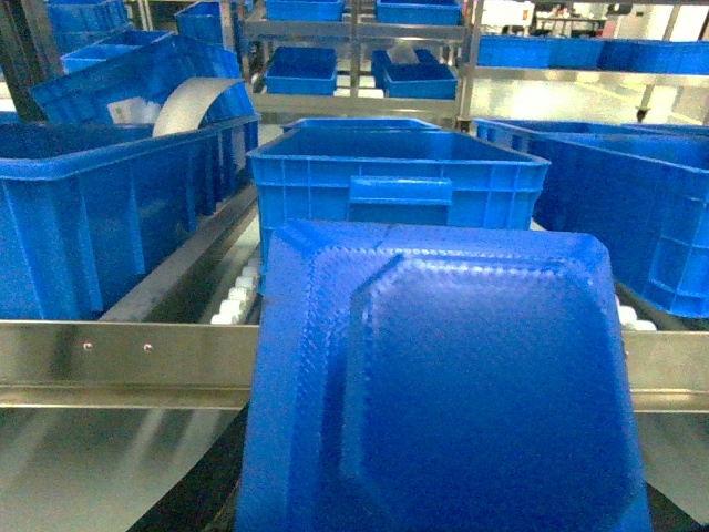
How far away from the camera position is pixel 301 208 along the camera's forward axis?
1.554ft

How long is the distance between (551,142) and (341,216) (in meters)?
0.510

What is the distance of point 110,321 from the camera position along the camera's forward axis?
38.5 centimetres

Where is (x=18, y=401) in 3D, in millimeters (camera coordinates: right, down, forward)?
(-330, 120, 419)

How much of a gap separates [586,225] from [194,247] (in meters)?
0.576

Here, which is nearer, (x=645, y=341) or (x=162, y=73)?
(x=645, y=341)

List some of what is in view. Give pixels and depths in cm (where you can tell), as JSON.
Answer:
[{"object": "blue crate", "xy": [393, 177]}, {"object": "white sheet", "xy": [195, 104], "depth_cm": 76.5}]

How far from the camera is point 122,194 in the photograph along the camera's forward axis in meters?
0.492

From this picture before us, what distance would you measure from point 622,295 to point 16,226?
2.190 ft

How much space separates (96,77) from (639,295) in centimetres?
97.0

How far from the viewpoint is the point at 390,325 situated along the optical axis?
6.6 centimetres

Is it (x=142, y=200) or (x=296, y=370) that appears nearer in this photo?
(x=296, y=370)

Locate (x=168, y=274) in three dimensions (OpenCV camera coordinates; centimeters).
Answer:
(-23.7, -0.1, 53.2)

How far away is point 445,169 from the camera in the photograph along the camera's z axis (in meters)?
0.456

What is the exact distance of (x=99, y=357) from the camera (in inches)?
15.87

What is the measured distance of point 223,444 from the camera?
0.255ft

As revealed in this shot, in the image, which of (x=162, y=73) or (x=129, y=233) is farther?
(x=162, y=73)

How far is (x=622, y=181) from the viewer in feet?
1.911
